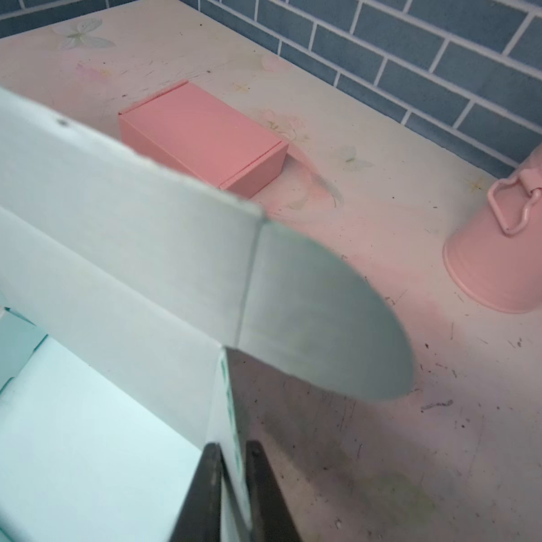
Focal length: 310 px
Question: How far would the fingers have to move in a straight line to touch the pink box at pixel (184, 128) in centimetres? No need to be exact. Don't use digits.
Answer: thirty-one centimetres

